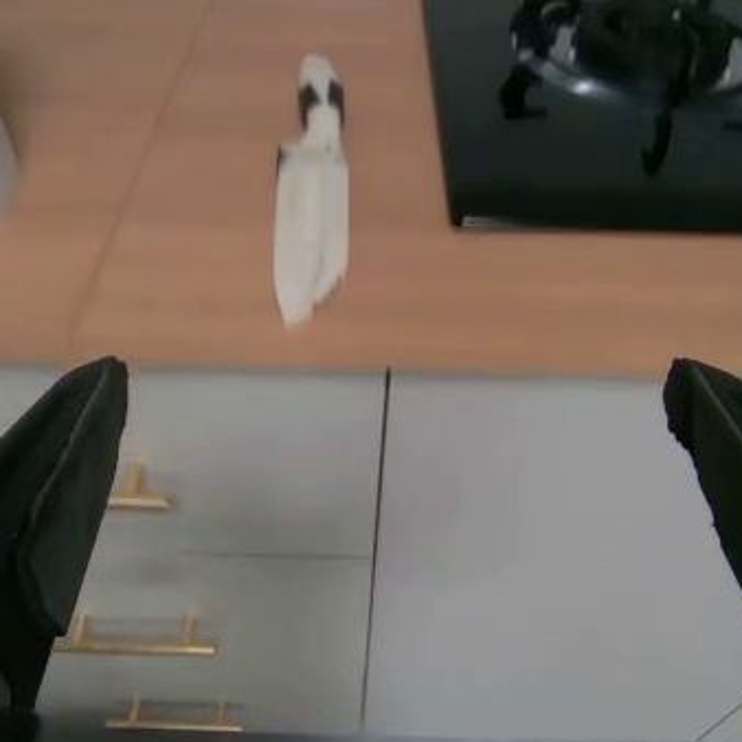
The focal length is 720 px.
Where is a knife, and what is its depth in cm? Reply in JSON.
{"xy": [315, 178], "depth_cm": 42.8}
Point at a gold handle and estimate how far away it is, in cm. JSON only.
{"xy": [124, 644], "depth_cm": 67.4}
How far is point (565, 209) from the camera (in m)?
0.447
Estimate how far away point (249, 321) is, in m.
0.373
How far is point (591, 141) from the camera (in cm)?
49.7
